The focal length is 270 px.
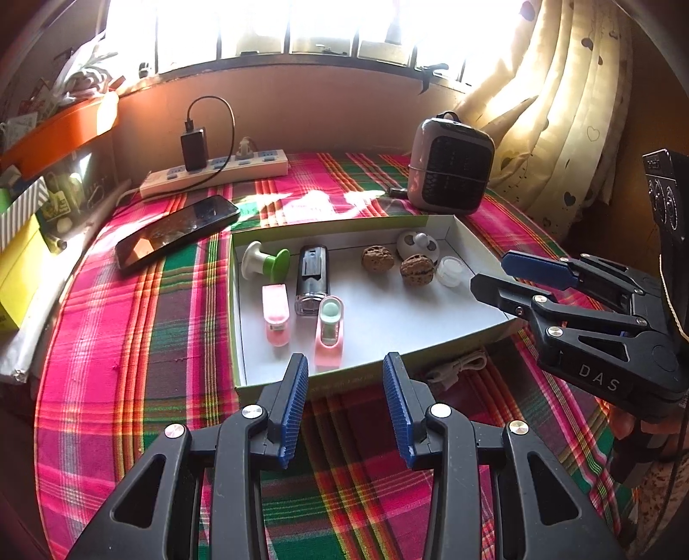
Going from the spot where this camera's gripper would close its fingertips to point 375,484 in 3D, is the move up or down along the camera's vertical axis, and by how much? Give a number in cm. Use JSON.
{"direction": "down", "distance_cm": 7.7}

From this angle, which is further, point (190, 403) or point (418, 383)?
point (190, 403)

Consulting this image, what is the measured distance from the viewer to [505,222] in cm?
37.6

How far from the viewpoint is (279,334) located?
0.176 m

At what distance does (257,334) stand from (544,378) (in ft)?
0.819

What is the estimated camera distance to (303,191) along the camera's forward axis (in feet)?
1.147

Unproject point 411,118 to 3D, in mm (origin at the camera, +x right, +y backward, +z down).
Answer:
(154, -499, -400)

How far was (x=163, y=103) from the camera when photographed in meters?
0.335

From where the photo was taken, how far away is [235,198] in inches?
12.92

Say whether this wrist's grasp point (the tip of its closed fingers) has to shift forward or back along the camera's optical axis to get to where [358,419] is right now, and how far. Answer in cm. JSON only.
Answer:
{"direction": "forward", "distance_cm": 2.3}

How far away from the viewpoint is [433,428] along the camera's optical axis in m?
0.073

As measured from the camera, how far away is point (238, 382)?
0.420 ft

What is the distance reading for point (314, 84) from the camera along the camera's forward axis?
0.410 m

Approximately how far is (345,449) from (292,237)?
7.11 inches

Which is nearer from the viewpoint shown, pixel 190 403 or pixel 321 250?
pixel 190 403

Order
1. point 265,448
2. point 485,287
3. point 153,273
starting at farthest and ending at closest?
point 153,273 → point 485,287 → point 265,448

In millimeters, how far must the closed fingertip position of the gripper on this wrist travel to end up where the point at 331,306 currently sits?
59

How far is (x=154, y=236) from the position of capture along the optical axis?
0.243 metres

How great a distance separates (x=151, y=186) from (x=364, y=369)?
41.4cm

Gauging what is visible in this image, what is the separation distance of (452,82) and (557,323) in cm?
64.5

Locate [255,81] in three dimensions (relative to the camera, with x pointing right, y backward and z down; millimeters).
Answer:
(-173, -375, -413)

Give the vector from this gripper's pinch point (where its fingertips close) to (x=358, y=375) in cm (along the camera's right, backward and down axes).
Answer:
(0.9, -1.9, 1.4)

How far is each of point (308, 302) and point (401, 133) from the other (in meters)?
0.523

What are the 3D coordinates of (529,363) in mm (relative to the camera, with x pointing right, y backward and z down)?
(168, -191, 64)

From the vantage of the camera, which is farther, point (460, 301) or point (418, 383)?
point (460, 301)

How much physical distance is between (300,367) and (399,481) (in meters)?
0.098

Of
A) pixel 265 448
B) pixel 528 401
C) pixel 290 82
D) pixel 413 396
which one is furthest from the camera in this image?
pixel 290 82
